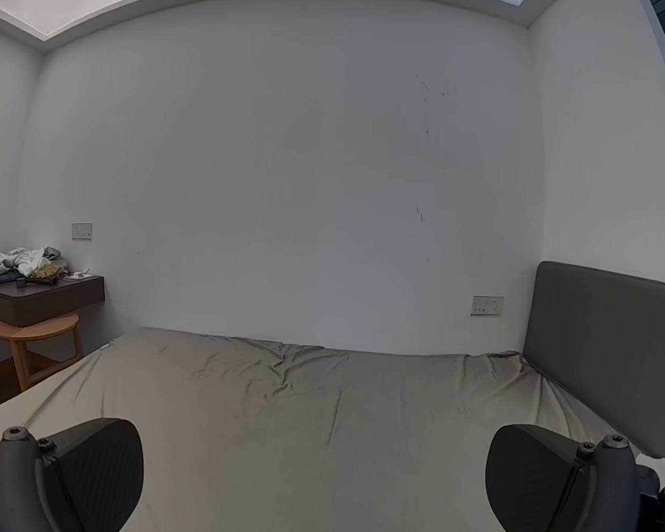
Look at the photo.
Could you estimate how much farther the surface at (150, 285) is from the camera than the surface at (563, 392)? Use m.

0.43 m

Please compare the surface at (226, 392) and the surface at (68, 172) and say which is nearer to the camera.

the surface at (226, 392)

how far the surface at (226, 392) from the surface at (278, 127)
Use m.

1.12 m

